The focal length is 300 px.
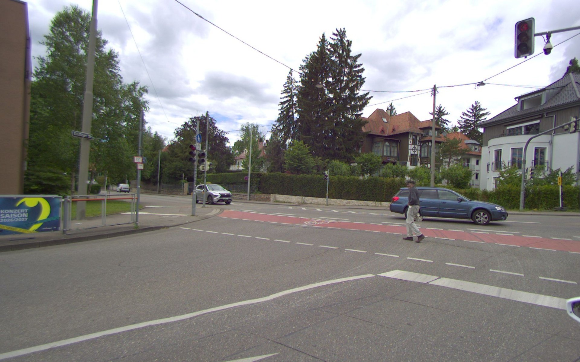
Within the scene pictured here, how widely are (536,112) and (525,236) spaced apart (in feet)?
107

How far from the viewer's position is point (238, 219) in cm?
1169

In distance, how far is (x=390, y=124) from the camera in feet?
189

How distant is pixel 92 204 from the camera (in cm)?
1387

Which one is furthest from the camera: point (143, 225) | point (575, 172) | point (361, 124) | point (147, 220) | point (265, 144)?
point (265, 144)

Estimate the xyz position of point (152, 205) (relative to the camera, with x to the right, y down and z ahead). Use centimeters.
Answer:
(-737, 115, 1573)

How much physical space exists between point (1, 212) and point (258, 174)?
28.8 meters

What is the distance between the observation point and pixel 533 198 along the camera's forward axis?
2415 centimetres

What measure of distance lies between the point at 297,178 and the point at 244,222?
2165 centimetres

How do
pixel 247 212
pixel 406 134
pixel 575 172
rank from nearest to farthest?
1. pixel 247 212
2. pixel 575 172
3. pixel 406 134

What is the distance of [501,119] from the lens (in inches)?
1457

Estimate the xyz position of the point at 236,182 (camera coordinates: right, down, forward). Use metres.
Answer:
(-6.99, -0.06, 37.53)

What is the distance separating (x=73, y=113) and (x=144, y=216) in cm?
1255

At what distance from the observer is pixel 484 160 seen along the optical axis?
130 feet

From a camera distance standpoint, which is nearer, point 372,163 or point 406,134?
point 372,163

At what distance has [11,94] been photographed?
48.2ft

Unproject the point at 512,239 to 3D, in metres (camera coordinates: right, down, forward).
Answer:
(5.98, 1.47, 8.07)

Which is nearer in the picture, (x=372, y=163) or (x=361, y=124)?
(x=372, y=163)

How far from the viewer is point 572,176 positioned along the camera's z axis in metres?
28.7

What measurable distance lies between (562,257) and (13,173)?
21483mm

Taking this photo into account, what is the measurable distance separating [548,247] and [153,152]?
70558 millimetres

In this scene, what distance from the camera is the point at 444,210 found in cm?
1287
